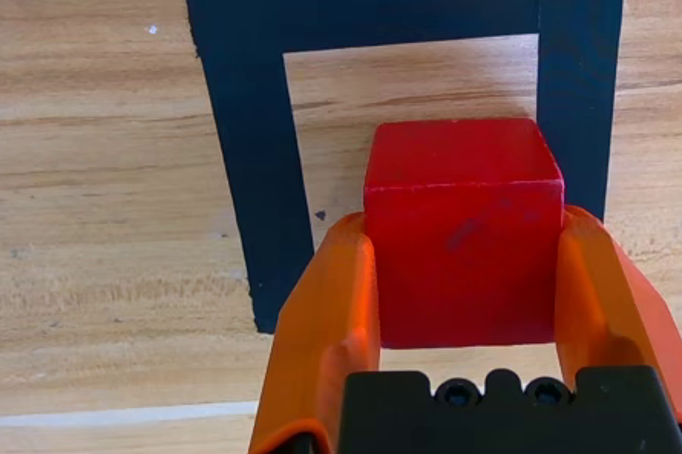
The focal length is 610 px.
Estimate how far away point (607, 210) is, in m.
0.168
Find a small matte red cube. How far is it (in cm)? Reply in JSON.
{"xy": [462, 192], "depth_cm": 12.0}
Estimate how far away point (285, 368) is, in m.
0.096
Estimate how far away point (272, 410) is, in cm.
9.0
